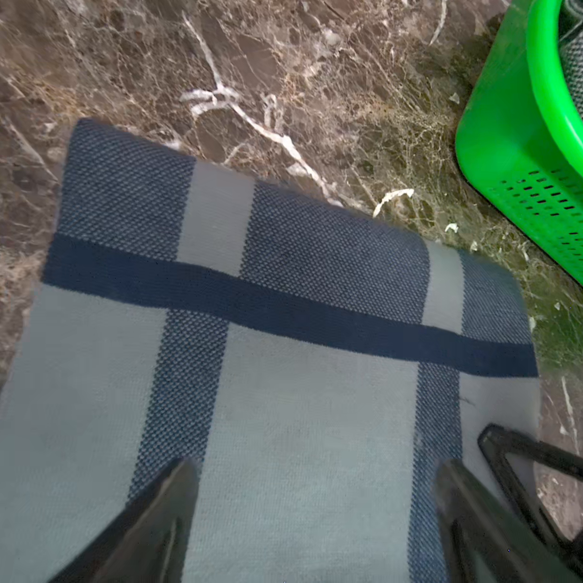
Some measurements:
Ignoring sideways offset, the basket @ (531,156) is ahead of the fingertips along the gripper's pointing direction by 15cm.
According to the wrist camera, the basket sits relative to the claw's center line at 7cm up.
In the left-right direction, the basket is displaced from the claw by 13cm to the right.
